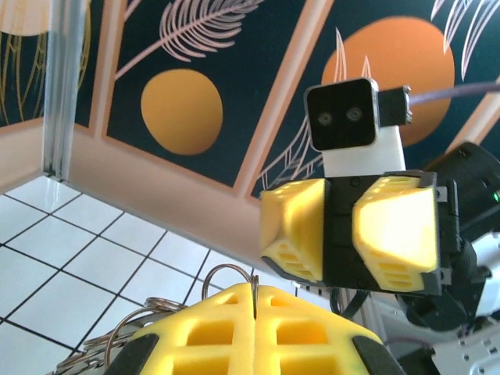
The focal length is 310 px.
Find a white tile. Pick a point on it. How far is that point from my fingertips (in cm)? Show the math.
Where the fingertips would meet: at (253, 301), depth ≈ 9.4 cm
White tile: at (68, 305), depth ≈ 44.4 cm
Forward = object depth − fingertip depth = 44.4 − 9.4 = 35.0 cm
Right of the fingertips ≈ -26.3 cm
Down from the fingertips ≈ 13.4 cm
Distance = √(forward² + right² + down²) = √(35.0² + (-26.3)² + 13.4²) = 45.8 cm
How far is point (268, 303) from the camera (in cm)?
7.9
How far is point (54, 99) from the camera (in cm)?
64.1
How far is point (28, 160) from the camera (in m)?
0.659
